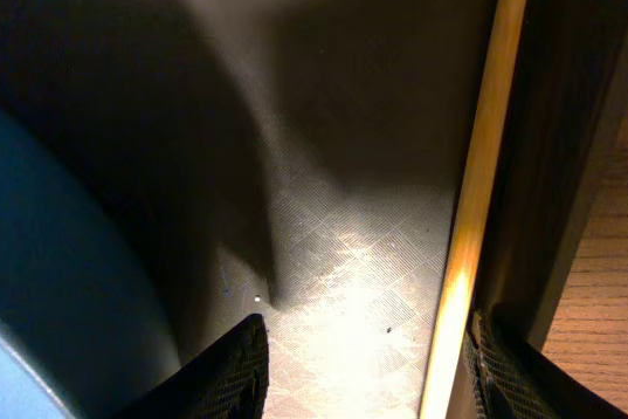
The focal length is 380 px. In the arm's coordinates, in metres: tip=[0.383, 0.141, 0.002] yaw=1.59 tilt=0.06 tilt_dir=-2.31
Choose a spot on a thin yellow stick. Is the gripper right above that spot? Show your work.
Thin yellow stick: pixel (476, 233)
Spot straight below the gripper: (363, 314)
Error right in the picture ≈ 0.028 m
Error up in the picture ≈ 0.028 m
Picture right, in the arm's axes = (cos(yaw), sin(yaw)) = (cos(1.59), sin(1.59)) = (-0.019, 1.000)
Picture up, in the arm's axes = (-sin(yaw), cos(yaw)) = (-1.000, -0.019)
Move = error right * picture right + error up * picture up = 0.028 * (-0.019, 1.000) + 0.028 * (-1.000, -0.019) = (-0.029, 0.027) m
New position = tip + move = (0.383, 0.141) + (-0.029, 0.027) = (0.354, 0.168) m
Length of the move = sqrt((-0.029)^2 + 0.027^2) = 0.040 m
Lined up (within 0.02 m)? 0.040 >= 0.02, so no
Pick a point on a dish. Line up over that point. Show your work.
Dish: pixel (38, 303)
Spot straight below the gripper: (363, 314)
Error right in the picture ≈ -0.043 m
Error up in the picture ≈ 0.035 m
Picture right, in the arm's axes = (cos(yaw), sin(yaw)) = (cos(1.59), sin(1.59)) = (-0.019, 1.000)
Picture up, in the arm's axes = (-sin(yaw), cos(yaw)) = (-1.000, -0.019)
Move = error right * picture right + error up * picture up = -0.043 * (-0.019, 1.000) + 0.035 * (-1.000, -0.019) = (-0.034, -0.044) m
New position = tip + move = (0.383, 0.141) + (-0.034, -0.044) = (0.349, 0.097) m
Length of the move = sqrt((-0.034)^2 + (-0.044)^2) = 0.056 m
Lined up already (within 0.02 m)? 0.056 >= 0.02, so no
